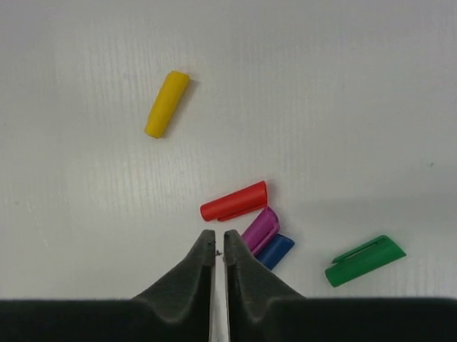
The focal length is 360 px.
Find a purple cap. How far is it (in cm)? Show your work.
Position in the image: (263, 229)
Edge pixels: (252, 222), (270, 239)
Size in pixels = sqrt((270 - 252)**2 + (239 - 222)**2) = 25 px
Real size ~ 1.4 cm
Distance from the camera = focal length * real size / size in pixels = 360 * 1.4 / 25 = 20.2 cm
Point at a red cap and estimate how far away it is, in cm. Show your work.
Position in the image: (247, 200)
Edge pixels: (203, 218), (266, 192)
Size in pixels = sqrt((266 - 203)**2 + (218 - 192)**2) = 68 px
Real size ~ 4.0 cm
Distance from the camera = focal length * real size / size in pixels = 360 * 4.0 / 68 = 21.2 cm
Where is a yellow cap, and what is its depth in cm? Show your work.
Position in the image: (176, 81)
Edge pixels: (149, 135), (180, 73)
Size in pixels = sqrt((180 - 149)**2 + (135 - 73)**2) = 69 px
Real size ~ 4.1 cm
Distance from the camera = focal length * real size / size in pixels = 360 * 4.1 / 69 = 21.4 cm
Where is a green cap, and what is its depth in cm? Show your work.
Position in the image: (381, 251)
Edge pixels: (327, 277), (395, 244)
Size in pixels = sqrt((395 - 327)**2 + (277 - 244)**2) = 76 px
Real size ~ 3.9 cm
Distance from the camera = focal length * real size / size in pixels = 360 * 3.9 / 76 = 18.5 cm
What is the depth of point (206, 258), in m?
0.109
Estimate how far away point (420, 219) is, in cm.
18.8
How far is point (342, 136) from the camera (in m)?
0.194
